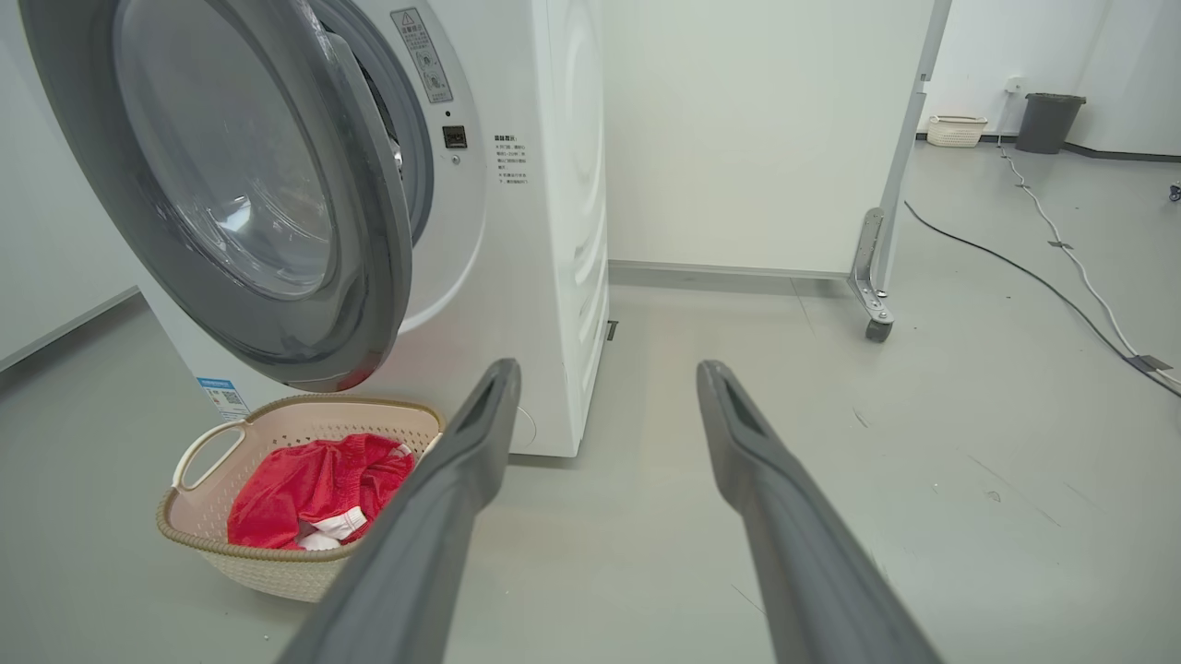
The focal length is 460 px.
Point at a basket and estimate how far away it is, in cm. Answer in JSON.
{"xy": [953, 132], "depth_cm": 242.6}
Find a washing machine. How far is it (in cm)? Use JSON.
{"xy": [338, 148], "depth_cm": 28.8}
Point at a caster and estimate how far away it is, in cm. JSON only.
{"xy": [879, 328], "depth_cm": 88.7}
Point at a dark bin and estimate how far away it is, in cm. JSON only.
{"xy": [1052, 109], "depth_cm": 220.6}
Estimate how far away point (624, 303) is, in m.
1.07
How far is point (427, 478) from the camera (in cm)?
7.4
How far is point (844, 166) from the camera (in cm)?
87.5
